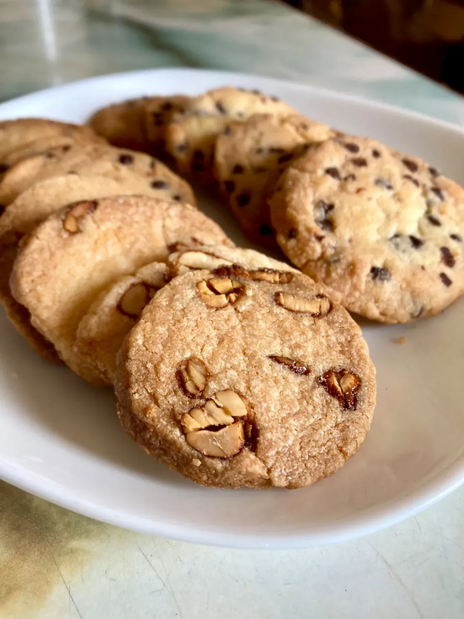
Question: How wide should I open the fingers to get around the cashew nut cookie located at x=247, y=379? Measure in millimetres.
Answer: 53

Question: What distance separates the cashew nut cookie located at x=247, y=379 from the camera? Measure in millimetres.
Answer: 168

